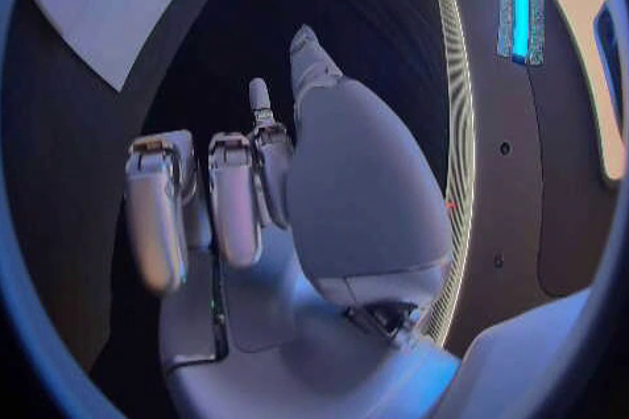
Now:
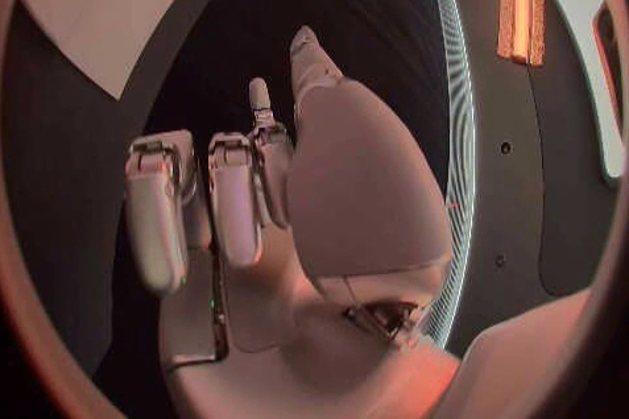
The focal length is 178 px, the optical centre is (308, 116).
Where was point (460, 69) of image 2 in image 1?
[460, 68]
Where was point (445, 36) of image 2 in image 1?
[445, 34]
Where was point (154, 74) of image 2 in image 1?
[156, 69]
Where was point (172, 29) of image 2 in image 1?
[173, 24]
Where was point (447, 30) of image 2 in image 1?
[447, 28]
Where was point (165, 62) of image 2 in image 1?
[166, 57]
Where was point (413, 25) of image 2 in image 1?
[413, 25]
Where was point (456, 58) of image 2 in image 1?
[456, 57]
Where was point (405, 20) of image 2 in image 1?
[405, 20]
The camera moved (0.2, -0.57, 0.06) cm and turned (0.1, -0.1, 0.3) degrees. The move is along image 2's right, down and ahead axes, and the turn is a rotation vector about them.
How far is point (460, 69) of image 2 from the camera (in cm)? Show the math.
Same point in image 1: (460, 68)
Lens distortion: too large to triangulate
Depth ≈ 134.2 cm
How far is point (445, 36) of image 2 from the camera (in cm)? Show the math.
Same point in image 1: (445, 34)
Lens distortion: too large to triangulate
Depth ≈ 156.6 cm
